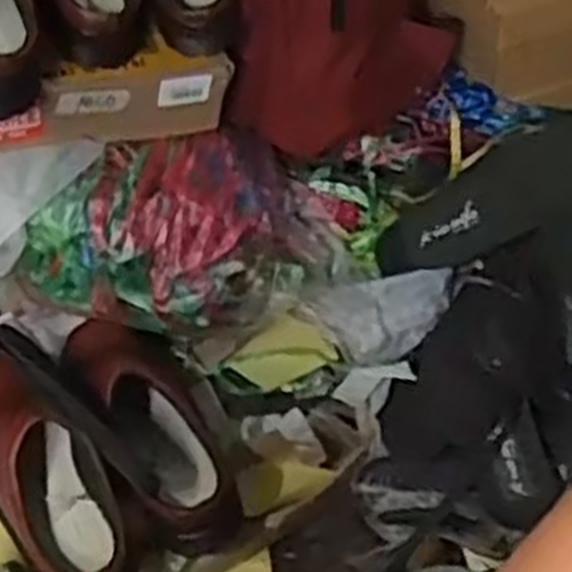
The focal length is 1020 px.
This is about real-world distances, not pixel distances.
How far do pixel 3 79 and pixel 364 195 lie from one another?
0.39 meters

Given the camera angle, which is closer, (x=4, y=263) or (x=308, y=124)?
(x=4, y=263)

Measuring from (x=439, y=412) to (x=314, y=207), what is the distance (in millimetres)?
228

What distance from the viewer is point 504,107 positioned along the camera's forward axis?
1.00 metres

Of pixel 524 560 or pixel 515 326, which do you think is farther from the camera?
pixel 515 326

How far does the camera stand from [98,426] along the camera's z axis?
0.82 meters

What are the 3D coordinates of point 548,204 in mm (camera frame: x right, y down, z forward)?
(266, -83, 1038)

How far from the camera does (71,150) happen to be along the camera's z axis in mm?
884

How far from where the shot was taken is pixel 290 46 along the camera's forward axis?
94.5 centimetres

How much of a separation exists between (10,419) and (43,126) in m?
0.25

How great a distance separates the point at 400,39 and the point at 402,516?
17.40 inches

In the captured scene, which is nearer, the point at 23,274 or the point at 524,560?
the point at 524,560

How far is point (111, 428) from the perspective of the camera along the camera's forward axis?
2.701 ft

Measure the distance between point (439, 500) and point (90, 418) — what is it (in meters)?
0.31

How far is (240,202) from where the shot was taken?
944 mm

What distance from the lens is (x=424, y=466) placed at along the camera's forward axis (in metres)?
0.91

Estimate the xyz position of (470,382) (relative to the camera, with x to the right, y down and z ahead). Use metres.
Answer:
(0.170, 0.088, 0.955)

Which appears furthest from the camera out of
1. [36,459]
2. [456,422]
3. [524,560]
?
[456,422]

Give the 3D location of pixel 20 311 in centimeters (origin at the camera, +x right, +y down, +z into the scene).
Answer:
(-27.3, 2.6, 104.4)

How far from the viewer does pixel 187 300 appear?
0.93 m

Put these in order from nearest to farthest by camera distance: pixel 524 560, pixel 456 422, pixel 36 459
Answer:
1. pixel 524 560
2. pixel 36 459
3. pixel 456 422

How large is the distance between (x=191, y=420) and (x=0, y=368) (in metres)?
0.17

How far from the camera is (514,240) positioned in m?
1.00
